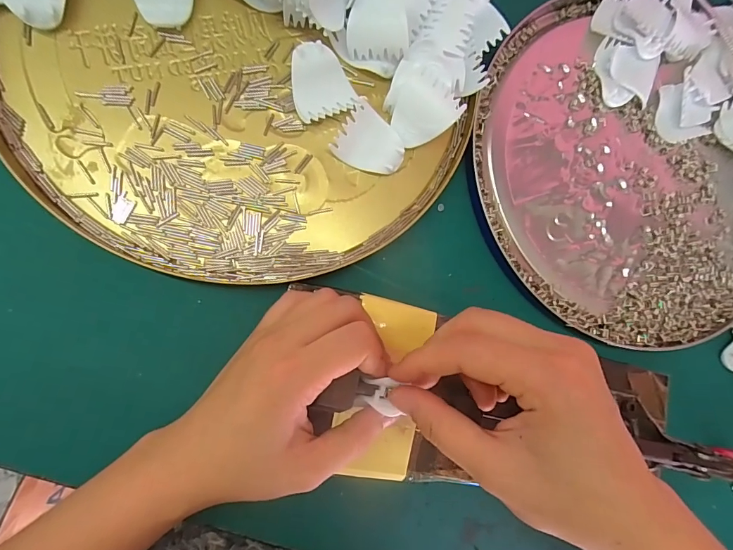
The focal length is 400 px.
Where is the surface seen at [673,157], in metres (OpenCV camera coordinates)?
(0.237, -0.090, 0.306)

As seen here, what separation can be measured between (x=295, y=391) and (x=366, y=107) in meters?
0.18

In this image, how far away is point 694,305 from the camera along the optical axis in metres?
0.29

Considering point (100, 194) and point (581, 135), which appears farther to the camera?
point (581, 135)

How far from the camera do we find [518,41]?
298 mm

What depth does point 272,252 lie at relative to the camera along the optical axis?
0.25m

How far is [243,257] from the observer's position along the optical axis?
0.24m

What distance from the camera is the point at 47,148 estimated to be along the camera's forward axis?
0.753 ft

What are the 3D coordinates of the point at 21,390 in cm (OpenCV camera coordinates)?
(-46.8, 15.7, 53.8)

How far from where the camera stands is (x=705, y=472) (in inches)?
9.02

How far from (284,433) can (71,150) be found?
0.20m

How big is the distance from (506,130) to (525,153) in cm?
2.1

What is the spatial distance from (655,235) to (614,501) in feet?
0.72

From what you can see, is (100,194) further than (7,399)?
No

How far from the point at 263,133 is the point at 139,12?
10.2 cm

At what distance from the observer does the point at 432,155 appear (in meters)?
0.28

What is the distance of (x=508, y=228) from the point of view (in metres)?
0.28

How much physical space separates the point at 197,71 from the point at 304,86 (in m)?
0.07

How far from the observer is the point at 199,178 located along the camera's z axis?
0.803 ft

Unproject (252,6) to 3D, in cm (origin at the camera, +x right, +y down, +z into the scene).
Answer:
(-7.5, -17.6, 26.0)

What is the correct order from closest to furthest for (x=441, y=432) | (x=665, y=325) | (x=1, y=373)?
(x=441, y=432) → (x=665, y=325) → (x=1, y=373)

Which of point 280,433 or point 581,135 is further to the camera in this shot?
point 581,135

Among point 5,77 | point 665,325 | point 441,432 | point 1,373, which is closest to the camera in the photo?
point 441,432
